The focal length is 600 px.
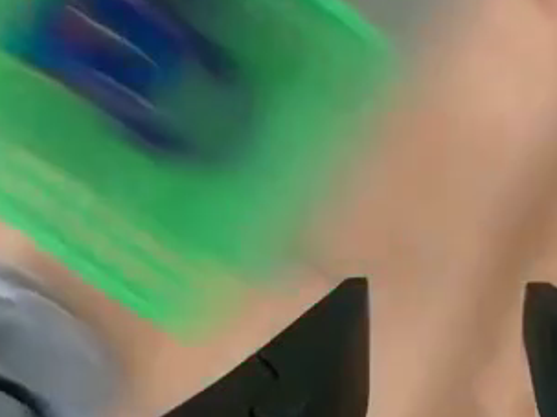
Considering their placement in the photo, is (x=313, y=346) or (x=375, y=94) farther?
(x=375, y=94)

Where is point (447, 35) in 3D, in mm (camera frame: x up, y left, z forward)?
(110, -107, 366)

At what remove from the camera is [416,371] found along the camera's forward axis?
1.186ft

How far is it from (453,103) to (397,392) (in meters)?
0.184

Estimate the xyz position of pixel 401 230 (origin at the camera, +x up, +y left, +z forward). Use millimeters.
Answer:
(-14, -77, 366)

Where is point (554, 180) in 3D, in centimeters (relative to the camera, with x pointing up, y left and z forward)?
(1.8, -17.4, 35.3)

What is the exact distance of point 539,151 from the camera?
355 millimetres

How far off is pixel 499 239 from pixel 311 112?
0.142 meters

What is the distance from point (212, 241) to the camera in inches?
14.88

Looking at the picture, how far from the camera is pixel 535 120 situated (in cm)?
35.6

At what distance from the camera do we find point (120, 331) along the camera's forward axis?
0.387 meters

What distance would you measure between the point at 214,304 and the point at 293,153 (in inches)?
4.14

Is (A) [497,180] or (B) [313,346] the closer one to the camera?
(B) [313,346]

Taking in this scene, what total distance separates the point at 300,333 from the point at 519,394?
1.056 ft

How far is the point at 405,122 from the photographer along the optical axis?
0.368 metres

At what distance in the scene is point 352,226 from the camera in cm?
37.0

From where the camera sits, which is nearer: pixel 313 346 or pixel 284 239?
pixel 313 346

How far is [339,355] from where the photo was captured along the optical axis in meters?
0.075

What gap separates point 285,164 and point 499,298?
15.8cm

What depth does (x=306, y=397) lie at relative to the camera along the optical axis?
6.5cm

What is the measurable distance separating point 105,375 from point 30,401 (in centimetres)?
4.3
